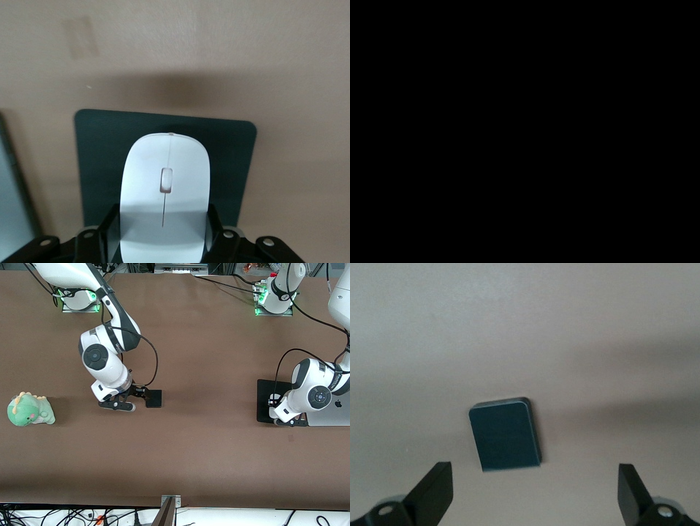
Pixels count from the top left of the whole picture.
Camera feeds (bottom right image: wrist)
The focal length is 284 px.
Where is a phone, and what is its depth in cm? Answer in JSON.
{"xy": [505, 436], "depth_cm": 32.8}
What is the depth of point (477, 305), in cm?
32.0
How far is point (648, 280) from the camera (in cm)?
29.4
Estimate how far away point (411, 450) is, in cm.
36.5
